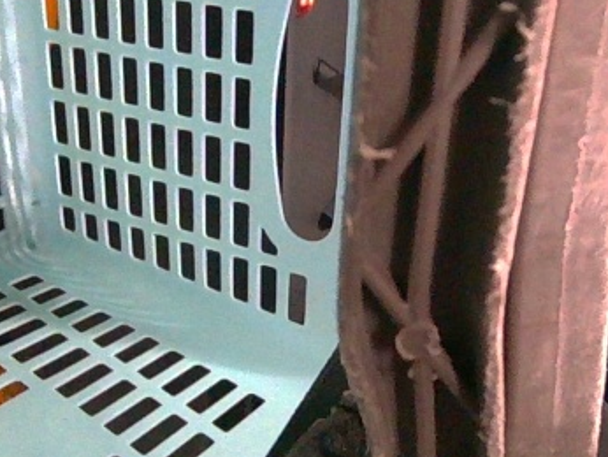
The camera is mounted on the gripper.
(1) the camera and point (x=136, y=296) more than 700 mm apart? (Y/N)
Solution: N
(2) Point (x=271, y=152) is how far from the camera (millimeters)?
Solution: 295 mm
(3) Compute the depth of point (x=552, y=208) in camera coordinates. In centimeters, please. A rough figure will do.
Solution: 7 cm
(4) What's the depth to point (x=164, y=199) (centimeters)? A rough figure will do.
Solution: 34 cm
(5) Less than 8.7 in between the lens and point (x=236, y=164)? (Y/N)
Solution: N
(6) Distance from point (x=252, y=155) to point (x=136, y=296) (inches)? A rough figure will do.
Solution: 4 in
